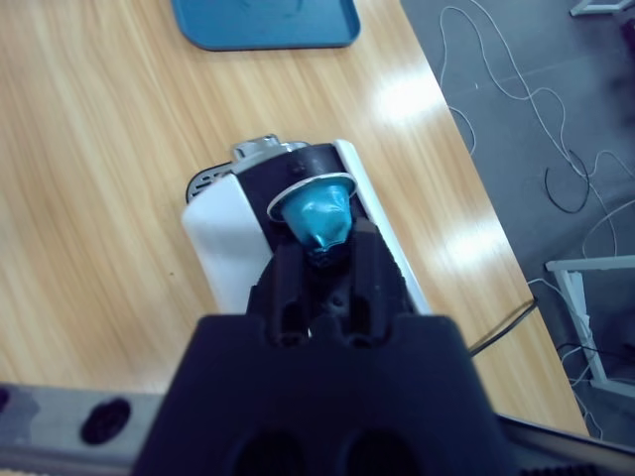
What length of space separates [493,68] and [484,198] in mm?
1649

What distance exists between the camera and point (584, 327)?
155.4 cm

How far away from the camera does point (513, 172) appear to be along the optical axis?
5.140 feet

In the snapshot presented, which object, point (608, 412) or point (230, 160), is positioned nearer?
point (230, 160)

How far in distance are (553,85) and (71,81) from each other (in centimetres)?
240.4

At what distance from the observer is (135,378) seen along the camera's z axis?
278 millimetres

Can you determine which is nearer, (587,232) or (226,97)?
(226,97)

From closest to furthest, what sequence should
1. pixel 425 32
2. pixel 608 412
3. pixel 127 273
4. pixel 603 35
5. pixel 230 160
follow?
pixel 127 273 → pixel 230 160 → pixel 425 32 → pixel 608 412 → pixel 603 35

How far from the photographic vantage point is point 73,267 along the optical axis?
273mm

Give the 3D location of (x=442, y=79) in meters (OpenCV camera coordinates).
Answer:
(0.588, -0.865, 1.480)

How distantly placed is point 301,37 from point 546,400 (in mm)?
634

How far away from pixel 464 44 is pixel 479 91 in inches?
10.95

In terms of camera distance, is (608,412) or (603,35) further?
(603,35)

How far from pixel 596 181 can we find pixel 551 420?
2.044m

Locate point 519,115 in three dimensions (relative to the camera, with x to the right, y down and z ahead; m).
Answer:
(1.090, -0.763, 1.642)

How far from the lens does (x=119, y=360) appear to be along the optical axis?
0.276 metres

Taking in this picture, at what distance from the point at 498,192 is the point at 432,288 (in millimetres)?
1378

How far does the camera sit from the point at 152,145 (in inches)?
12.17

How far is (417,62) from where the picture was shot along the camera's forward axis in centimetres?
44.3

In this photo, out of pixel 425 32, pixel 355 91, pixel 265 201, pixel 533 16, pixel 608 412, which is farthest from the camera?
pixel 533 16

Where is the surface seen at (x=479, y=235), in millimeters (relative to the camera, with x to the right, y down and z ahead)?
(232, -24, 443)

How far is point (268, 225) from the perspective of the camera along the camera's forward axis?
120 mm

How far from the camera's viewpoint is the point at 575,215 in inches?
66.84
